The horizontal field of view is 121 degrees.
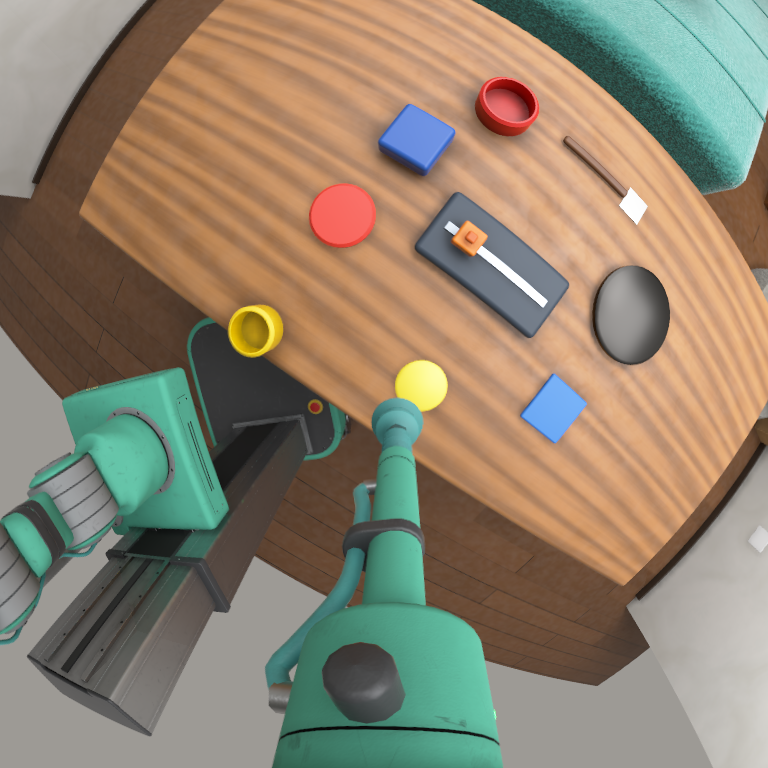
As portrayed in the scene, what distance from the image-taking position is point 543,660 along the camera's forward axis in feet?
6.18

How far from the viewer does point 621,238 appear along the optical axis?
51.4 centimetres

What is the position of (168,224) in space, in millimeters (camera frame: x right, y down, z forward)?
(-389, -288, 536)

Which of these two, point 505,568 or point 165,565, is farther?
point 505,568

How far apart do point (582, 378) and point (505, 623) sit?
1886 millimetres

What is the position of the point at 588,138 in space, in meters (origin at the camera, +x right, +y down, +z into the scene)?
(0.360, -0.432, 0.469)

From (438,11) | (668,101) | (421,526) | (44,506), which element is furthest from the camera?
(421,526)

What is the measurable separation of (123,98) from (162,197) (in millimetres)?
1499

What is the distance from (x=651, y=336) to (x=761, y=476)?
2.09 metres

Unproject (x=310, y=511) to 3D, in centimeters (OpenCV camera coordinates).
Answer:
(-33.5, 58.2, 157.4)

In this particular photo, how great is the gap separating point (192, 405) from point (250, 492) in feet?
0.81

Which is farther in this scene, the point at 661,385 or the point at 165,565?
the point at 661,385

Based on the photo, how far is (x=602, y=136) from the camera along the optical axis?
18.31 inches

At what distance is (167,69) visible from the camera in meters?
0.45

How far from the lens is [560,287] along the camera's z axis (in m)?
0.52

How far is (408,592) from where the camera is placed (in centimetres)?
8.5

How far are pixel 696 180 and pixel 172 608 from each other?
5.756ft

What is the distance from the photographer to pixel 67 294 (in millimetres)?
1345

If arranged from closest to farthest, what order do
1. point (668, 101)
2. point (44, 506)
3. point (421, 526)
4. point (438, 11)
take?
point (44, 506) < point (438, 11) < point (668, 101) < point (421, 526)

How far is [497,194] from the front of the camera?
0.51 meters

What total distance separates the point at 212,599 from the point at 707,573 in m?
2.49

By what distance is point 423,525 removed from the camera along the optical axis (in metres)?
1.57

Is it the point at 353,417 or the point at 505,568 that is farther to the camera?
the point at 505,568
